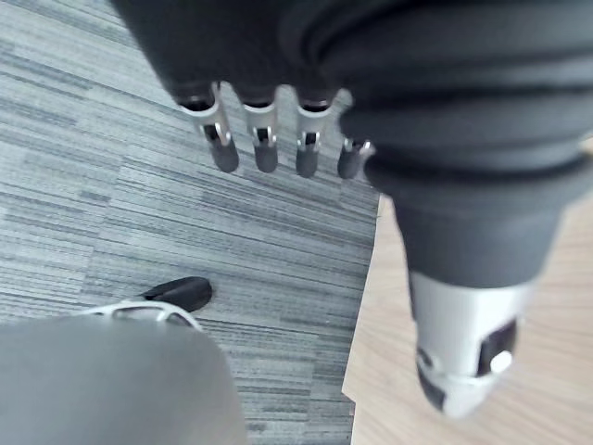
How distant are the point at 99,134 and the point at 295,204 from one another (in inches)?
15.81

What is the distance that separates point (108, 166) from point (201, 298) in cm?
30.1

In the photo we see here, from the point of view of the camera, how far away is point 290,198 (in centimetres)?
65.1

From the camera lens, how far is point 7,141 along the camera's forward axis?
0.471m

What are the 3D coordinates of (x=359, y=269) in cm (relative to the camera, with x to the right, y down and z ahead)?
(13.8, 9.8, 69.6)

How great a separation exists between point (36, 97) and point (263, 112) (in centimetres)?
61.1

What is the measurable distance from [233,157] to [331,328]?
0.566 metres

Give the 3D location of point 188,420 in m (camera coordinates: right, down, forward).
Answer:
(-0.053, 0.087, 0.129)

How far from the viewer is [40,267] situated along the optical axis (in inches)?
18.46

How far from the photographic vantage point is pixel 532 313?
0.363 meters

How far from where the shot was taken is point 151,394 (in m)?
0.128

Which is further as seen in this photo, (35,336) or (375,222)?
(375,222)

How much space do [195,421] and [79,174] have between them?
0.549 m

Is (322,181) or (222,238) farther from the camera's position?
(322,181)

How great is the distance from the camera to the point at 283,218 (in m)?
0.639

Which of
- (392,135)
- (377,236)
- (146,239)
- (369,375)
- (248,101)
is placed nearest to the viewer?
(392,135)

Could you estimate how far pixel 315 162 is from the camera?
6.85 inches

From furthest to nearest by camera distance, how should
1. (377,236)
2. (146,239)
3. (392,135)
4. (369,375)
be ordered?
(377,236) > (369,375) > (146,239) > (392,135)

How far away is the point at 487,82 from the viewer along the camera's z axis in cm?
3.8

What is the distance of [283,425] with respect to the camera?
580mm

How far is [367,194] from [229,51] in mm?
697

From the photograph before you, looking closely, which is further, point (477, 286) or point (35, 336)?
point (35, 336)

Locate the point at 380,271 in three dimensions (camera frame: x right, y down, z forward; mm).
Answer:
(183, 99, 674)
